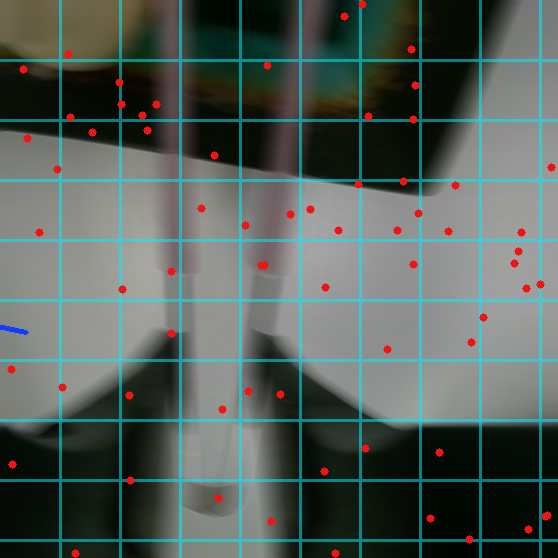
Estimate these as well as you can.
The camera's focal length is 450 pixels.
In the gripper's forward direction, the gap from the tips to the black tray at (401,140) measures 55 mm.
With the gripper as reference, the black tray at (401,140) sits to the right.
